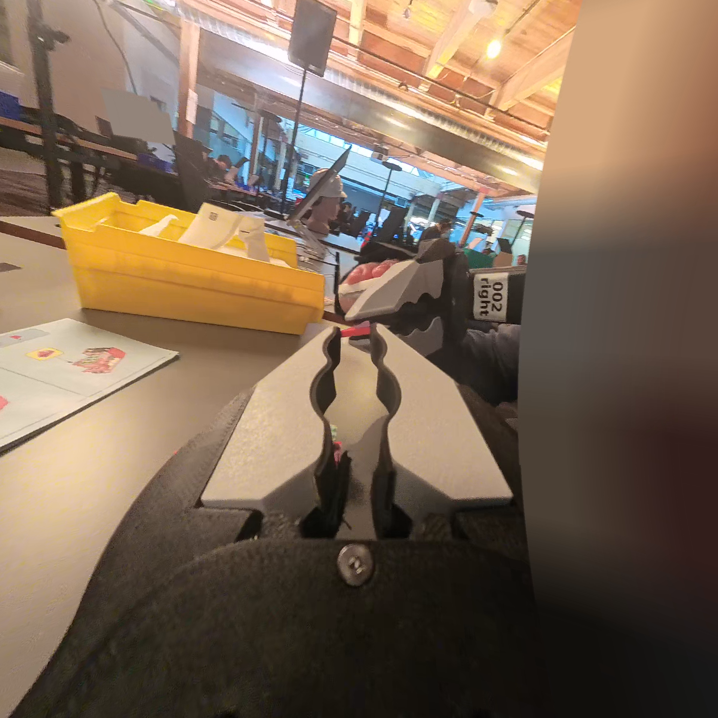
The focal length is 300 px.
Q: Estimate the real-world distance between the yellow bin seen at (186, 279) and pixel (500, 396).
Options: 67 cm | 42 cm
A: 42 cm
Q: If I'm looking through this camera, how far away is the instruction booklet seen at (77, 361)?
Options: 26 cm | 17 cm
A: 26 cm
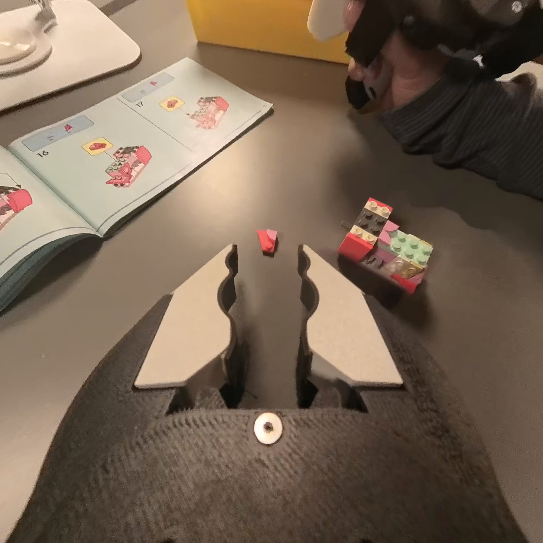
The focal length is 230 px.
Q: Estimate the real-world distance between the sleeve seen at (471, 130) and the desk seen at (204, 204).
Options: 8 cm | 13 cm | 22 cm | 37 cm
A: 22 cm
Q: If I'm looking through this camera, how far away is the desk seen at (204, 204)?
Options: 29 cm | 18 cm
A: 18 cm
